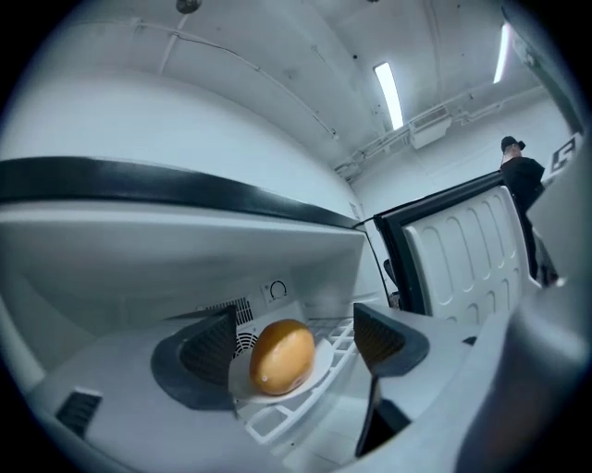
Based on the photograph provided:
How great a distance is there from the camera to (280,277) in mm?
343

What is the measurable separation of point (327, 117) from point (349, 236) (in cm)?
274.0

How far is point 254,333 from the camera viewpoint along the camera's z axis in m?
0.24

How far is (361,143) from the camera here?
2.55m

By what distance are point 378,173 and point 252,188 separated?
13.013ft

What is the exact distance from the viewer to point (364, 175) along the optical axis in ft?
10.79

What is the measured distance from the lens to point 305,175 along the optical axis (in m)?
1.88

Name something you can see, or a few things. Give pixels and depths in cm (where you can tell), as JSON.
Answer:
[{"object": "small white plate", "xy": [320, 364], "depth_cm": 13.5}, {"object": "orange-brown bun", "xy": [281, 357], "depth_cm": 10.6}, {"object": "white wire shelf", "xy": [277, 421]}]

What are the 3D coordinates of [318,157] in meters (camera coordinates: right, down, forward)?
(0.446, -1.634, 2.646)

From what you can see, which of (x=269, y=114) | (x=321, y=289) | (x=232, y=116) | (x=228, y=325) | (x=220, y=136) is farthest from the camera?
(x=269, y=114)

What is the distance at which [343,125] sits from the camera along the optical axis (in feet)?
6.96

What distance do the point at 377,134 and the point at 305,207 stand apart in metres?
3.56

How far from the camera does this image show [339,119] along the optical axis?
2008mm

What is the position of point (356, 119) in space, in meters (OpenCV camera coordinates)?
(1.106, -2.175, 2.027)

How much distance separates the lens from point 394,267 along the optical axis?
0.22m

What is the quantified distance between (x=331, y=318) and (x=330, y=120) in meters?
2.87

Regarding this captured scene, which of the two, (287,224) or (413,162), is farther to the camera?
(413,162)

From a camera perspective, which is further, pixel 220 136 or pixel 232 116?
pixel 232 116
